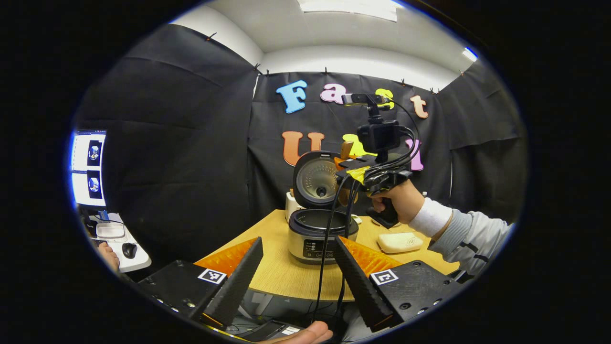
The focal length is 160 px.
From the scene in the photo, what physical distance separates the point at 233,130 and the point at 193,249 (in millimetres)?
940

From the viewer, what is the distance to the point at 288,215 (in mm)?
791

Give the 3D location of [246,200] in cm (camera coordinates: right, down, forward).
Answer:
(-43.9, 23.3, 109.5)

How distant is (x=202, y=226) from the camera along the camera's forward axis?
739 millimetres

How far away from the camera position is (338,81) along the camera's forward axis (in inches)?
42.44

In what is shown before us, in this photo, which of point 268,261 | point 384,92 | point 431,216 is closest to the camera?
point 431,216

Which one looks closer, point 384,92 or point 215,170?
point 215,170

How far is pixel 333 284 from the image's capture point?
298 millimetres

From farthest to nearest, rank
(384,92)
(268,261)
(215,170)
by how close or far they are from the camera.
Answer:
(384,92) > (215,170) > (268,261)

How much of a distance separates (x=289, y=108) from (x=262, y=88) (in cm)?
36.3

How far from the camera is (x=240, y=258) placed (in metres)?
0.097

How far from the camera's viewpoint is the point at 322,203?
1.892 feet

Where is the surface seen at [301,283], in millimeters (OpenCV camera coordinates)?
(-7, 327, 305)

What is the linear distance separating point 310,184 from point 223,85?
3.116 ft

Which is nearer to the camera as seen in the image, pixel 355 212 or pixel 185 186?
pixel 185 186

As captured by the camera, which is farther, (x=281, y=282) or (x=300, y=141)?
(x=300, y=141)

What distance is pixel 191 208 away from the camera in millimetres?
680

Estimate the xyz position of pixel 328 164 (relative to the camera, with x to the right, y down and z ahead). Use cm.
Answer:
(9.0, -3.9, 54.9)

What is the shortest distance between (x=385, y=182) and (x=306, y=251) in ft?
1.009

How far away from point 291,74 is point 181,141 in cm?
111.5

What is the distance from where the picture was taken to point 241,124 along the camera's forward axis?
1.008m

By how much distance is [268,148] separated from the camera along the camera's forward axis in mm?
1093

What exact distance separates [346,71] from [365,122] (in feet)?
2.241
